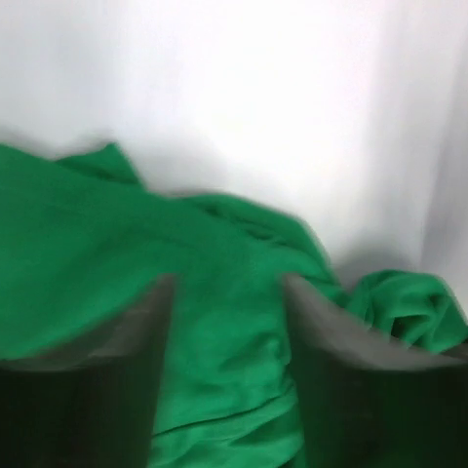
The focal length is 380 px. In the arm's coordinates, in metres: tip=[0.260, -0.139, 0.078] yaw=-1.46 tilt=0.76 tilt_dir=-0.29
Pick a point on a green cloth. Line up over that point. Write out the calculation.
Green cloth: pixel (61, 241)
Spot straight below the gripper: (196, 257)
Gap right in the image ≈ -0.061 m
Gap up in the image ≈ 0.010 m
Image right, in the arm's axes = (cos(yaw), sin(yaw)) = (cos(-1.46), sin(-1.46)) = (0.111, -0.994)
Image up, in the arm's axes = (-sin(yaw), cos(yaw)) = (0.994, 0.111)
Move = gap right × image right + gap up × image up = -0.061 × (0.111, -0.994) + 0.010 × (0.994, 0.111) = (0.003, 0.062) m
Goal = tip + move = (0.260, -0.139) + (0.003, 0.062) = (0.263, -0.077) m
Length of the move = √(0.003² + 0.062²) = 0.062 m
Lined up before moving (within 0.02 m)? 0.062 ≥ 0.02, so no
